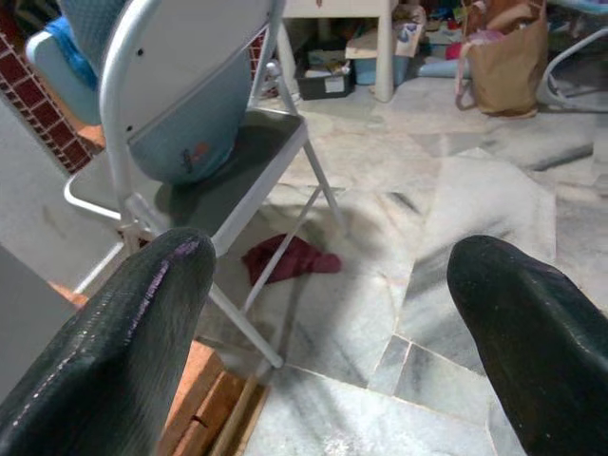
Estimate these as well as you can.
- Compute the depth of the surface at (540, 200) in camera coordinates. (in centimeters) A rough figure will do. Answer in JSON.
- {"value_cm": 103}
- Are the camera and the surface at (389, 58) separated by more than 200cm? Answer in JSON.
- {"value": false}
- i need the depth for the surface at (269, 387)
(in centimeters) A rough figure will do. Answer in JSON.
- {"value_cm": 82}
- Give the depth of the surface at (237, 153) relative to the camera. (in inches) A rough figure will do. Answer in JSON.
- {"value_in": 29}
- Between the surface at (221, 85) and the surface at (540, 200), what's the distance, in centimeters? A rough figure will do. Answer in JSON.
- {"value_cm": 88}
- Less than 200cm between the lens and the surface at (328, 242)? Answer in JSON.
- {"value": true}
